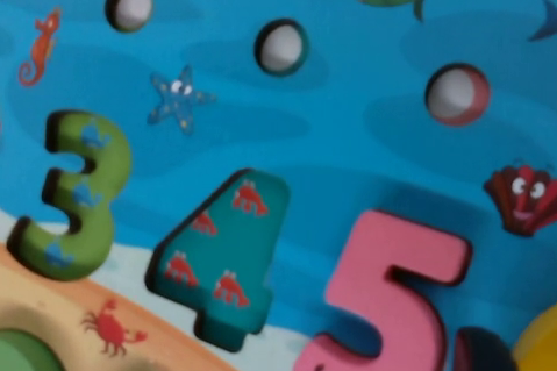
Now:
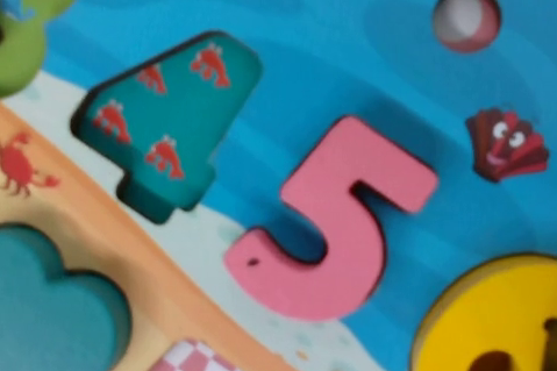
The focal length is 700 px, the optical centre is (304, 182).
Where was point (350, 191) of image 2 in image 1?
[387, 277]
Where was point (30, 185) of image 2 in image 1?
[125, 344]
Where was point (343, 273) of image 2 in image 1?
[405, 360]
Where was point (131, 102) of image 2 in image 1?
[192, 249]
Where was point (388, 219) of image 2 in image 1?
[437, 296]
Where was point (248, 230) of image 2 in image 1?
[313, 339]
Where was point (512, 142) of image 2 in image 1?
[533, 194]
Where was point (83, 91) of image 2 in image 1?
[149, 251]
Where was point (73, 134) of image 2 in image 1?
[150, 290]
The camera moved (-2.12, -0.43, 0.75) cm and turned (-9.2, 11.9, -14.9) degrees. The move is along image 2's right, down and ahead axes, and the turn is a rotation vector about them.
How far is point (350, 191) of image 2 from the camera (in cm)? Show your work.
In image 1: (387, 277)
Lens distortion: small
With the camera's turn undone = (387, 277) rotated by (9.2, -11.9, 14.9) degrees = (230, 164)
Parallax in x = 230 - 350 = -120 px
Pixels from centre = 230 - 304 = -74 px
Depth = (focal length * move right - pixels from centre * move ahead) / parallax = (700 * (-2.12) - (-74) * 0.75) / (-120) = (-1484 - (-55.5)) / (-120) = -1428.5 / (-120) = 11.9 cm
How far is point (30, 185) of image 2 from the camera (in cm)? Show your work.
In image 1: (125, 344)
Lens distortion: small
With the camera's turn undone = (125, 344) rotated by (9.2, -11.9, 14.9) degrees = (-59, 164)
Parallax in x = -59 - 30 = -89 px
Pixels from centre = -59 - 304 = -363 px
Depth = (focal length * move right - pixels from centre * move ahead) / parallax = (700 * (-2.12) - (-363) * 0.75) / (-89) = (-1484 - (-272.25)) / (-89) = -1211.75 / (-89) = 13.6 cm
